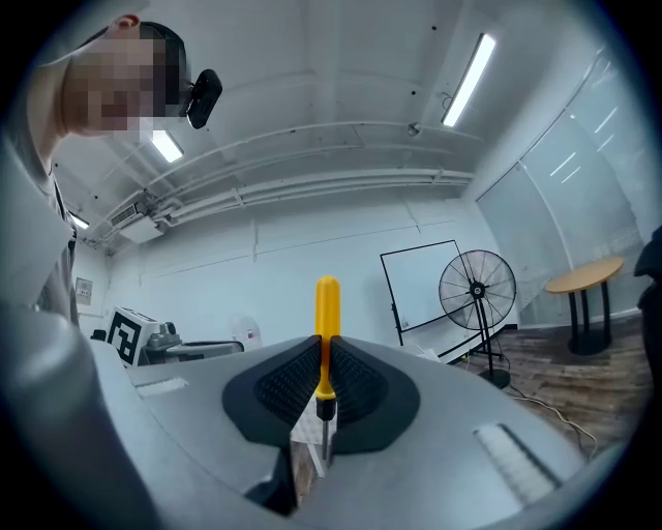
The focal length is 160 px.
Question: From the camera's point of view, is the spot at [326, 129] more than 4 m away?
Answer: No

Question: Please tell me the depth of the spot at [252, 227] as seen from the camera. Answer in a sentence.
Answer: Its depth is about 2.20 m.

Question: What is the depth value of the spot at [308, 255]? Tell me briefly.
Answer: 2.07 m, roughly.

Question: Judge whether the spot at [222, 217] lies more than 5 m away from the camera.
Answer: No

Question: depth of the spot at [426, 139]
Tell me briefly.
Answer: Maybe 2.12 m.

